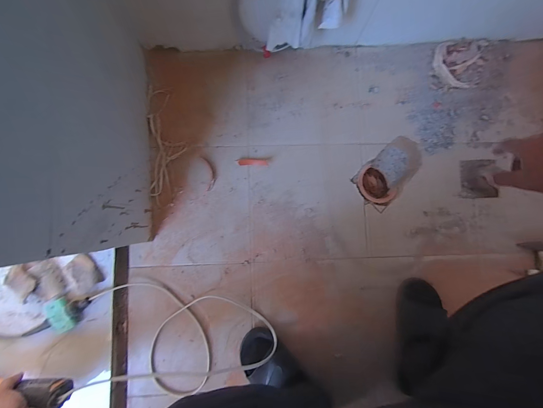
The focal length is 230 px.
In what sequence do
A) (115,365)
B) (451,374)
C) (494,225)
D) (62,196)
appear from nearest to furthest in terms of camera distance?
(62,196) → (451,374) → (115,365) → (494,225)

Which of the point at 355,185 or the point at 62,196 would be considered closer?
the point at 62,196

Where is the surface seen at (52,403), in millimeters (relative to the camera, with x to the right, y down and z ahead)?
(-442, 400, 470)

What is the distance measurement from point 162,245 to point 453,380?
62.3 centimetres

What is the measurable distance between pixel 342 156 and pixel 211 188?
358mm

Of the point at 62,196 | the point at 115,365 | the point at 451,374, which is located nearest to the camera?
the point at 62,196

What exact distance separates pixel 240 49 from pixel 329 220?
522 millimetres

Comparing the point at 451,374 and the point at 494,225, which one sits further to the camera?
the point at 494,225

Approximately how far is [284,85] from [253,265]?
0.490m

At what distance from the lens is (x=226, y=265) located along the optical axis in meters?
0.592

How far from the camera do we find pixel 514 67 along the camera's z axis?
677mm

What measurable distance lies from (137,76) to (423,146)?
0.779 meters

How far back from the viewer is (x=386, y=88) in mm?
654

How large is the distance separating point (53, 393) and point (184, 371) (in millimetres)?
250

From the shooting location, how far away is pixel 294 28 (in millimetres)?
508

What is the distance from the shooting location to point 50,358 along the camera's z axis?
1.853ft

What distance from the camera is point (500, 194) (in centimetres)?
63.9

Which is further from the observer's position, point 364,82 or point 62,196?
point 364,82

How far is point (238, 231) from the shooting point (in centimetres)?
59.9

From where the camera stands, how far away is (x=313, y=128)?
2.073 feet

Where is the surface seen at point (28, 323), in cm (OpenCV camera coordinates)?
(-60.6, 29.7, 58.3)

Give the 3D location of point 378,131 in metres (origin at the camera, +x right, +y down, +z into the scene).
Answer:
(0.291, -0.197, 0.637)

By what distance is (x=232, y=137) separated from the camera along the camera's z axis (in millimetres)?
620
